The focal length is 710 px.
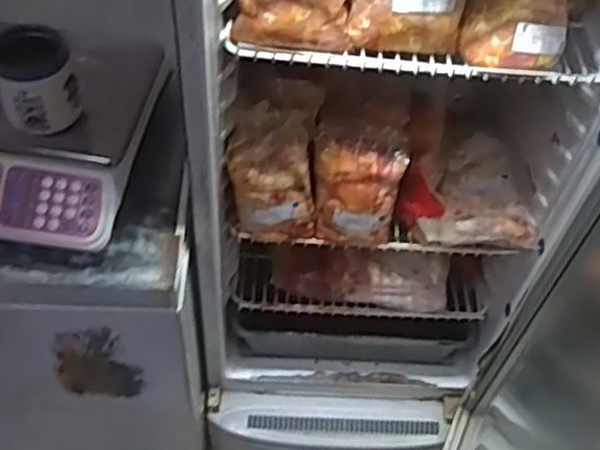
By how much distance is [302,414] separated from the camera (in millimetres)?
1455

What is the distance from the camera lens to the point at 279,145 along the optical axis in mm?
984

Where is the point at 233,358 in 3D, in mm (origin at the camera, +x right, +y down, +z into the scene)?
(-125, 256, 1385)

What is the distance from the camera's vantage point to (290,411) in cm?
145.1

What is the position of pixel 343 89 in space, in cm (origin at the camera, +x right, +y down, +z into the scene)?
(6.1, -18.2, 94.0)

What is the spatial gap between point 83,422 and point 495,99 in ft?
3.072

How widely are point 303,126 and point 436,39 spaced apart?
0.796 ft

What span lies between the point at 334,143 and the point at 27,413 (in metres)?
0.728

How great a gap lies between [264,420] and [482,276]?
0.538 meters

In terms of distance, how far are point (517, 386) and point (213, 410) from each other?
60.1 centimetres

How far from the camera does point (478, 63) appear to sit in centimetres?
79.5

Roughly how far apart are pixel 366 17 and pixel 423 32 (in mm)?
67

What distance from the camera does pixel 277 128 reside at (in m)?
0.972

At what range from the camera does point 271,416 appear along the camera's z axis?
57.40 inches

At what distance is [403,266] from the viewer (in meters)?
1.283

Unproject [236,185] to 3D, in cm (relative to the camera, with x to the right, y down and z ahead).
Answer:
(-8.8, -5.8, 101.6)

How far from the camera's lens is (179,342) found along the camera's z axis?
1344mm

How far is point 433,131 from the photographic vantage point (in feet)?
3.410
